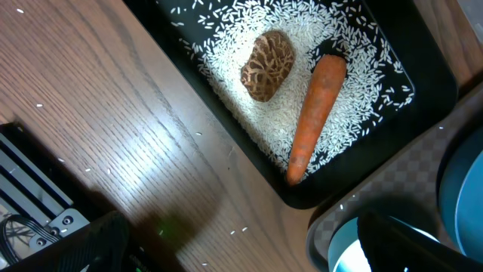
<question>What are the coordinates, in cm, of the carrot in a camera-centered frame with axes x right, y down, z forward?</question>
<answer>(7.6, -5.6, 21.5)</answer>
